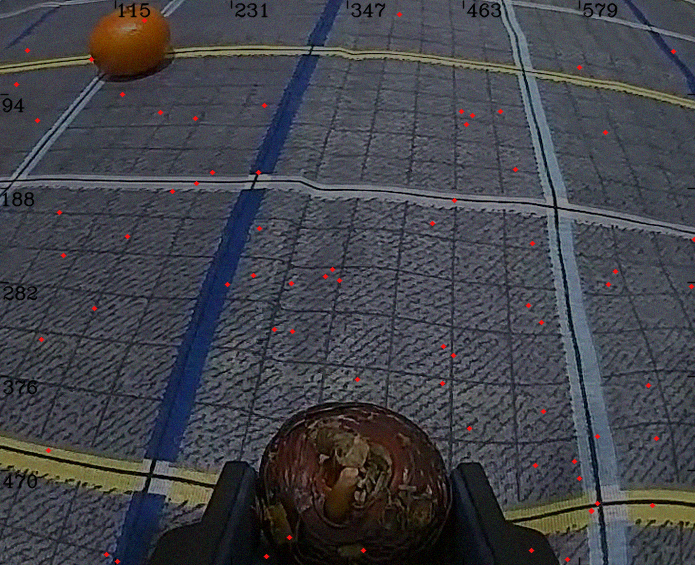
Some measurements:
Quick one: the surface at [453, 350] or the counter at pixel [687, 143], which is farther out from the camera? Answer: The counter at pixel [687, 143]
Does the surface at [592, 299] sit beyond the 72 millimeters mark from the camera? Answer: Yes
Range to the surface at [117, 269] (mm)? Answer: 172 millimeters
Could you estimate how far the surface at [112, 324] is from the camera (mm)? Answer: 157 millimeters
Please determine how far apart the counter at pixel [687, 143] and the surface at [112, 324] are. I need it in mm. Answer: 245 millimeters
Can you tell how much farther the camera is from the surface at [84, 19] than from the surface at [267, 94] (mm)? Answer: 89 millimeters
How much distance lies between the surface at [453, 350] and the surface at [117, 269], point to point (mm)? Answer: 104 millimeters
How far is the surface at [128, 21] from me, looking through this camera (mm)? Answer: 246 millimeters
